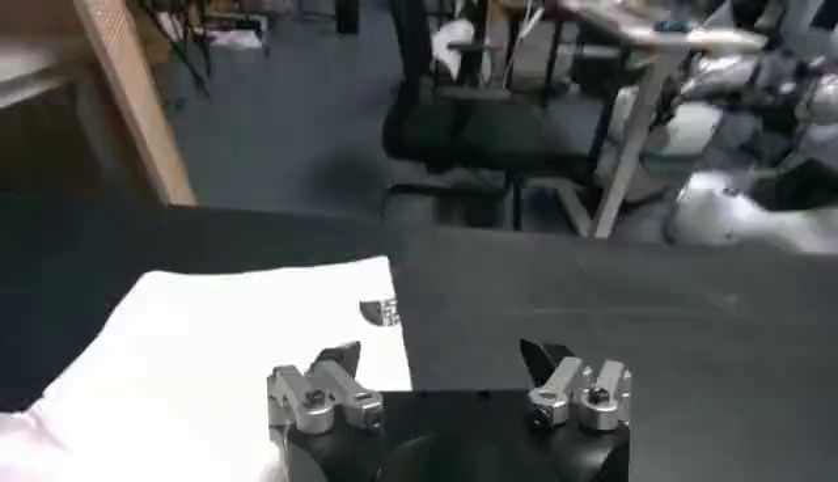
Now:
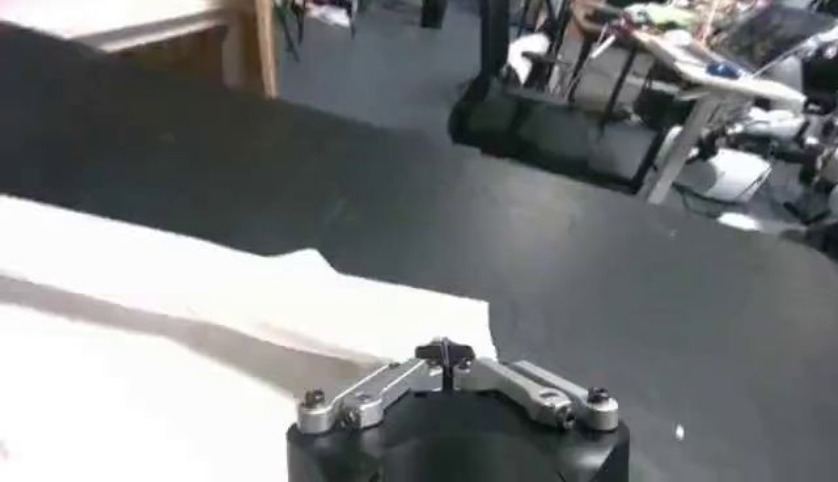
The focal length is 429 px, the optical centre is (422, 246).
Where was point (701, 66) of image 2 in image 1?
[645, 26]
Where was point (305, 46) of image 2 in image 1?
[215, 79]
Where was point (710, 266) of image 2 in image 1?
[819, 357]
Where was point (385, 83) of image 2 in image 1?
[310, 102]
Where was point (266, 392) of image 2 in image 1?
out of view
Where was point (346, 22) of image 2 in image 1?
[257, 44]
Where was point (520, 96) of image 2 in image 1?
[455, 97]
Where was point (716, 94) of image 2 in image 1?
[670, 56]
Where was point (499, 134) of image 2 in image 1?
[441, 143]
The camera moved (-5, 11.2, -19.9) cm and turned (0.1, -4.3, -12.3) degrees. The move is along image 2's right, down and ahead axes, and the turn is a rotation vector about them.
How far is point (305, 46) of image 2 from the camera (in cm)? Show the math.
Same point in image 1: (215, 79)
Lens distortion: small
With the camera's turn undone = (215, 79) rotated by (-0.1, 4.3, 12.3) degrees = (292, 49)
Shift in x = 292 - 305 = -13 px
Pixels from centre = 292 - 422 = -130 px
Depth = (focal length * move right - pixels from centre * move ahead) / shift = (429 * (-5) - (-130) * (-19.9)) / (-13) = (-2145 - 2587) / (-13) = -4732 / (-13) = 364.0 cm
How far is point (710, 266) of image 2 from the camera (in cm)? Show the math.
Same point in image 1: (819, 357)
Lens distortion: small
With the camera's turn undone = (819, 357) rotated by (-0.1, 4.3, 12.3) degrees = (847, 458)
Shift in y = 458 - 266 = 192 px
Pixels from centre = 458 - 246 = 212 px
Depth = (focal length * move down - pixels from centre * move ahead) / shift = (429 * 11.2 - 212 * (-19.9)) / 192 = (4804.8 - (-4218.8)) / 192 = 9023.6 / 192 = 47.0 cm
